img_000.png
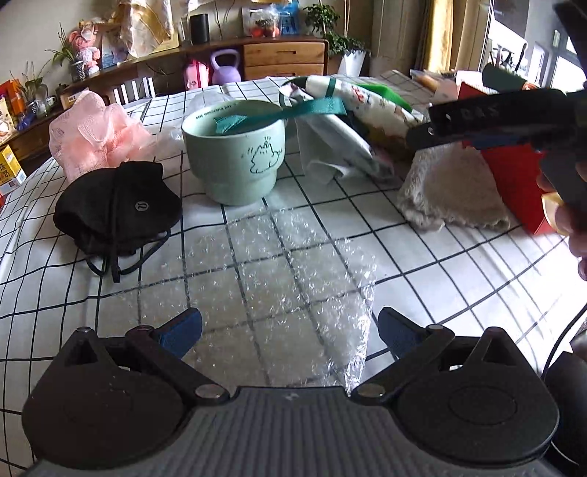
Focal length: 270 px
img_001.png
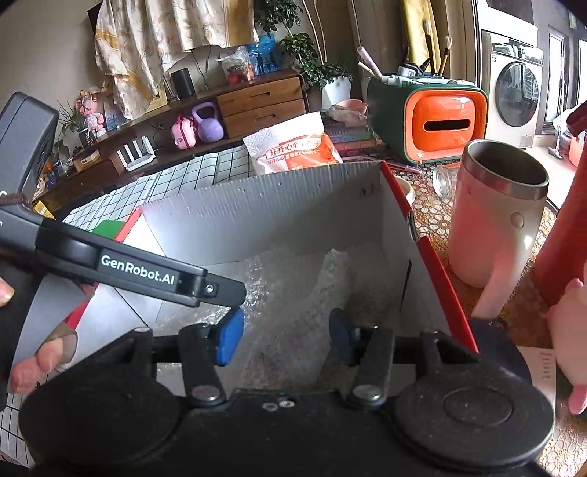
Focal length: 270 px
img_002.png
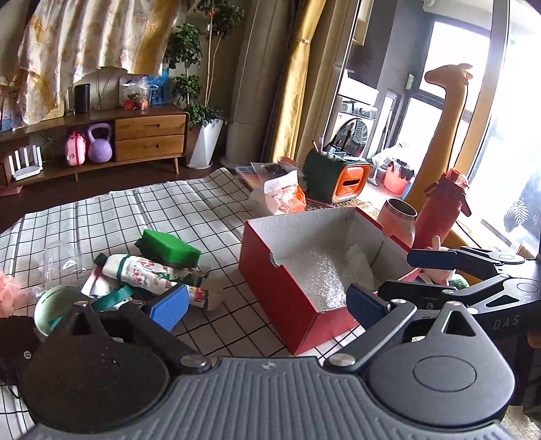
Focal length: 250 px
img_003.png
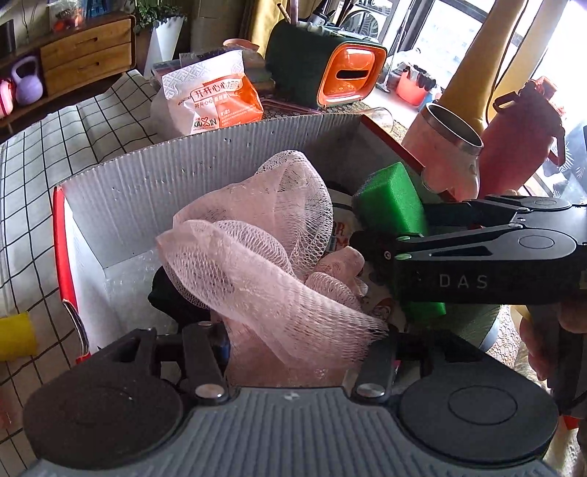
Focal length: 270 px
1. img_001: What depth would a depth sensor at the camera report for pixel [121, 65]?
123.1 cm
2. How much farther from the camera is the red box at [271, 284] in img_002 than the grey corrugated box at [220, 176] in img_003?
15.2 cm
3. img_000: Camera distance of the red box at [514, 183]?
23.3 cm
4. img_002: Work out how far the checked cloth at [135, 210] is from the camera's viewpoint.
54.4 cm
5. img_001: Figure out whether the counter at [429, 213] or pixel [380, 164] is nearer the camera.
pixel [380, 164]
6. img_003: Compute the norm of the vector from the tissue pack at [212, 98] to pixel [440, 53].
280.7 cm
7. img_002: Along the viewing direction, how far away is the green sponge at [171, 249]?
36.5 cm
